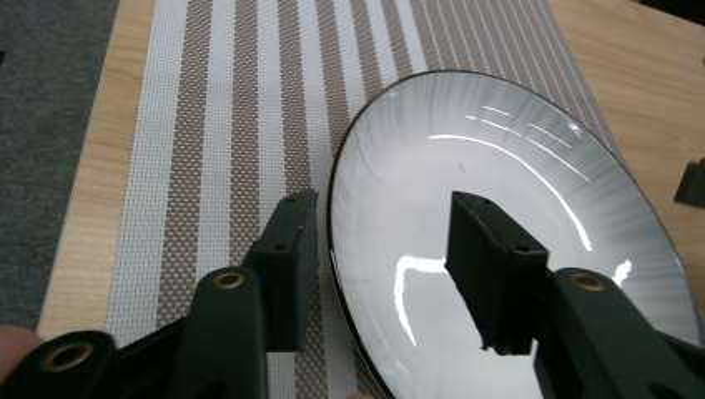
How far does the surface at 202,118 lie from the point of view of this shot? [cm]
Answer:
15.4 cm
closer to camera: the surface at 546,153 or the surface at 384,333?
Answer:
the surface at 384,333
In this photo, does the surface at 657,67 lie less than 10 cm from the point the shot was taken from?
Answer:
no
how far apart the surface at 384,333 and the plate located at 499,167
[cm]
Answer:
11.6 cm
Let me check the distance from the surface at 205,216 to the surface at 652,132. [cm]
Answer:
33.5 cm
